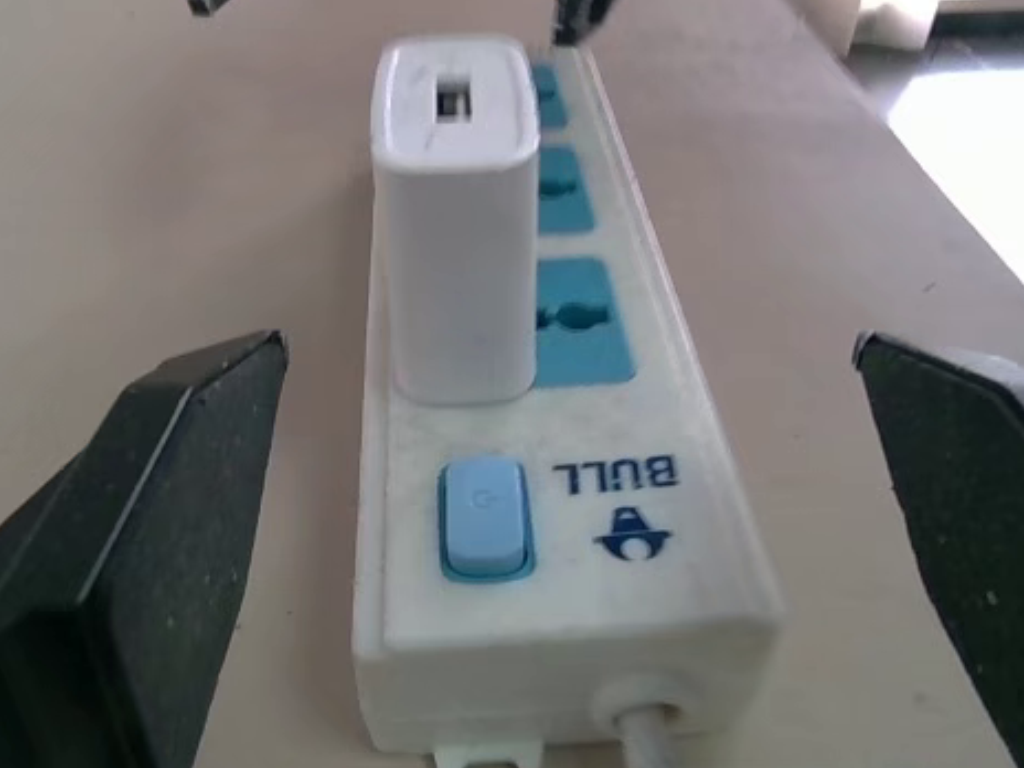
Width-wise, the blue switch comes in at 1.2 centimetres.
